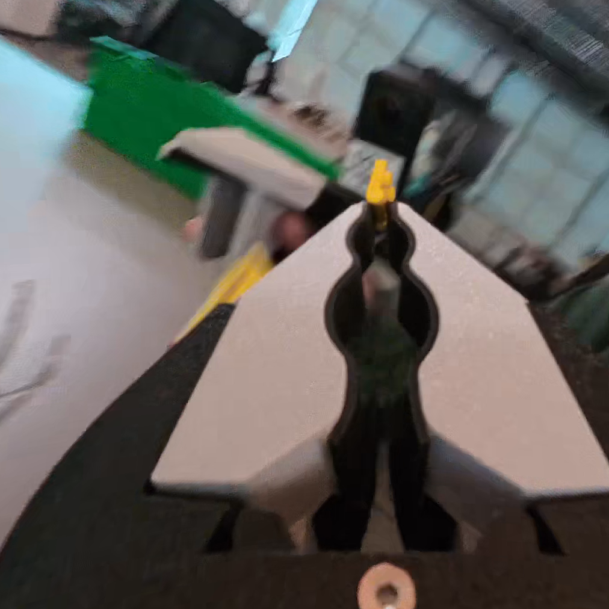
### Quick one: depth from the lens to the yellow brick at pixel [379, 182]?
0.14 m

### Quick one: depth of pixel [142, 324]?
0.33 m

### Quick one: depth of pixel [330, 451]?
0.07 m

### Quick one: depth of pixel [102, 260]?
0.37 m

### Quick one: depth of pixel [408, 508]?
0.28 m

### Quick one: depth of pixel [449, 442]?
0.07 m

